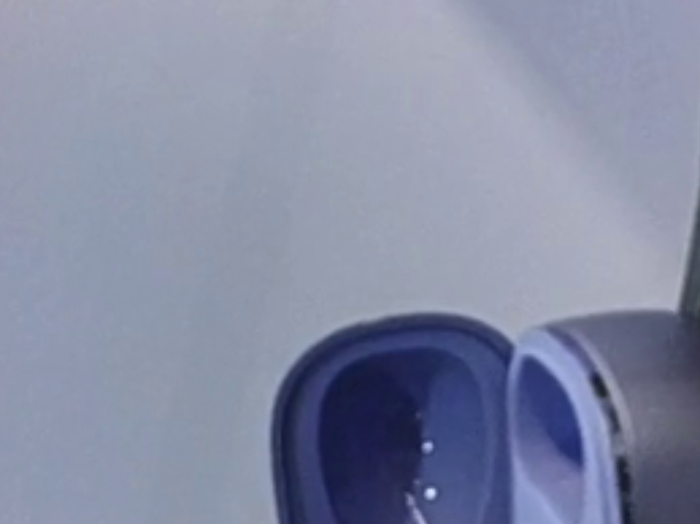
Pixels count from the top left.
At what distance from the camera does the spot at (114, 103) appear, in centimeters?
Depth: 58.2 centimeters.
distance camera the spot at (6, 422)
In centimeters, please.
The depth is 54.7 centimeters.
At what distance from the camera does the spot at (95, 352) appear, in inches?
22.1 inches, roughly.
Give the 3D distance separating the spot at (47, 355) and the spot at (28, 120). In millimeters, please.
roughly 154 millimeters
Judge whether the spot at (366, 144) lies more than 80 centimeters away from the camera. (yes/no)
No.
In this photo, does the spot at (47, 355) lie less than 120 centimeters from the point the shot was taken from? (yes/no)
Yes.
